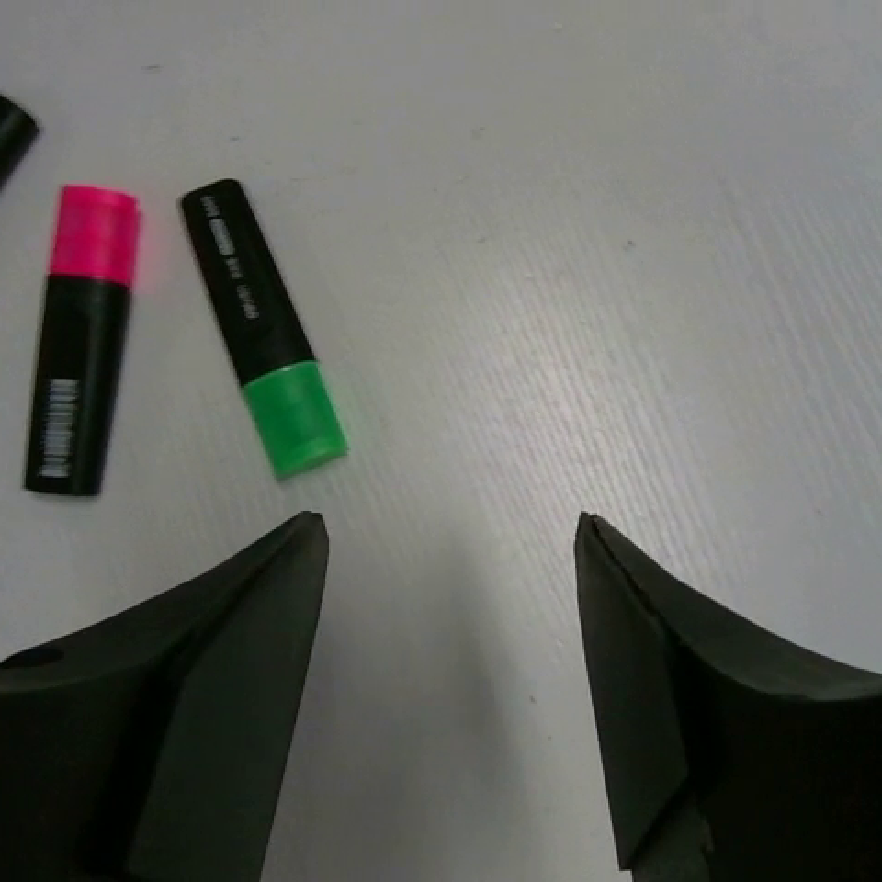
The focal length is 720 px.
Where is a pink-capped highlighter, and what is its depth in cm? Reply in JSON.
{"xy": [98, 225], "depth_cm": 24.1}
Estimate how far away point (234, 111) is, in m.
0.263
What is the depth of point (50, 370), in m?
0.236
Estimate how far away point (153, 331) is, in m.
0.252
